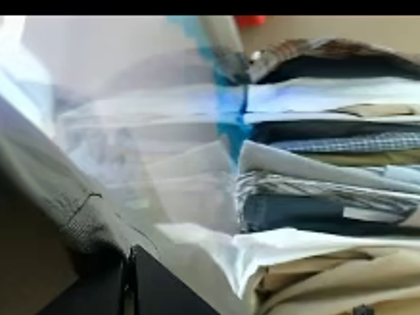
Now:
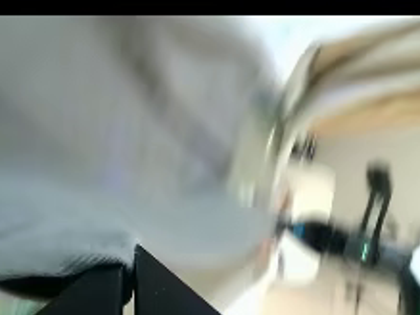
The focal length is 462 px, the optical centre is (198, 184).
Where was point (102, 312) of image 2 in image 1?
on the gripper
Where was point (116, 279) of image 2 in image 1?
on the gripper
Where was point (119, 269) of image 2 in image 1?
on the gripper
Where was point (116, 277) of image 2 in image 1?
on the gripper
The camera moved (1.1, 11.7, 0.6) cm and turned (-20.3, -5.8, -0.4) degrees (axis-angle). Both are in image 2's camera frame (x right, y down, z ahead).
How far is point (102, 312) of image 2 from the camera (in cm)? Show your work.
In image 1: it moves with the camera, so can't triangulate
Depth by eye ~ 11.0 cm
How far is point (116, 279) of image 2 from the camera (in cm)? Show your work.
In image 1: it moves with the camera, so can't triangulate
Depth by eye ~ 13.1 cm
